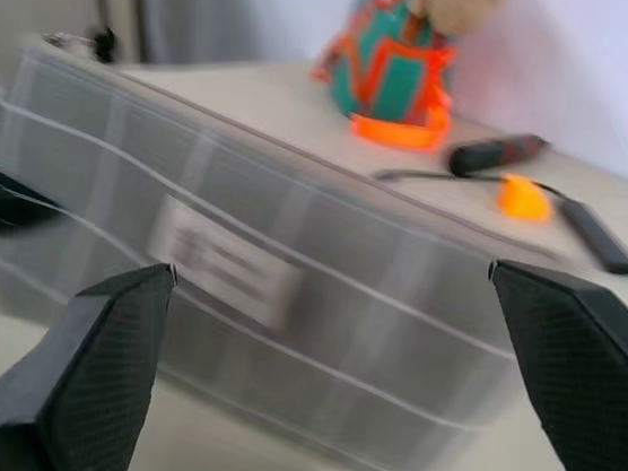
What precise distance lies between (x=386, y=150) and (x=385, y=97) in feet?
0.272

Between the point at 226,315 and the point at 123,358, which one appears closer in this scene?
the point at 123,358

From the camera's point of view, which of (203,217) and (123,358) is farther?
(203,217)

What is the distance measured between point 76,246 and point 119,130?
2.32 inches

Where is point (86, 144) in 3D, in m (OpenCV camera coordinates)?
(-0.102, -0.041, 0.200)

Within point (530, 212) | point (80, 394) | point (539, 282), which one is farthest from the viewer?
point (530, 212)

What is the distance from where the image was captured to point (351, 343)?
0.182 m

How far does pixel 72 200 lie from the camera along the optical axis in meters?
0.203

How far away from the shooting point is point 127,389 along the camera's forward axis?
75mm

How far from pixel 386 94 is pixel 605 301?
1.897 ft

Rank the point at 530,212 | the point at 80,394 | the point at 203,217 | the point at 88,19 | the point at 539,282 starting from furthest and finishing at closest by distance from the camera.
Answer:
1. the point at 88,19
2. the point at 530,212
3. the point at 203,217
4. the point at 539,282
5. the point at 80,394

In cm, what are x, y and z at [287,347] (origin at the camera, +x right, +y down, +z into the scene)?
(-1.1, 4.8, 19.1)

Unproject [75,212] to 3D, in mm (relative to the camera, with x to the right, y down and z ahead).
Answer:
(-109, -10, 203)

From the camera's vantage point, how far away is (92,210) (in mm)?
202

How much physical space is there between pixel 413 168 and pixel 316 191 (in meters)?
0.419

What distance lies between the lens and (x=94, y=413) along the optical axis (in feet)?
0.211

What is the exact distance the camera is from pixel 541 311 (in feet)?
0.269

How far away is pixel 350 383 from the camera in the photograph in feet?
0.625

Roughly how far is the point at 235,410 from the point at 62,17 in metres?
0.911

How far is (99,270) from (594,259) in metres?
0.453

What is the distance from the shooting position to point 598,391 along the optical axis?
0.215 ft

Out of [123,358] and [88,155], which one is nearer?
[123,358]

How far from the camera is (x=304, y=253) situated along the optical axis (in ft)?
0.573
